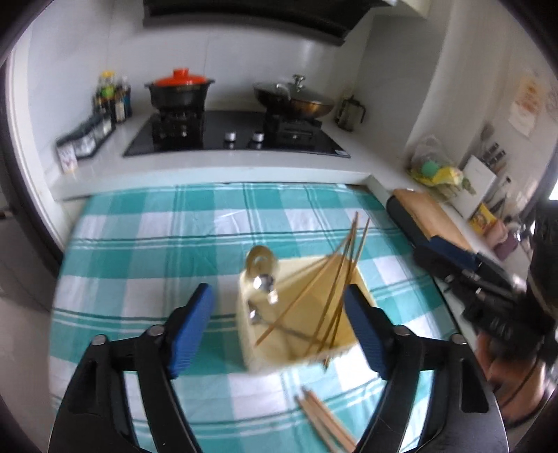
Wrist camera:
From the lens, pixel x=326, y=383 is about 10.6in away.
From the lens, pixel x=342, y=75 is about 34.6in away.
From the lens, pixel x=219, y=57 is about 27.4in away.
From the lens, pixel x=104, y=267 is about 12.4in away.
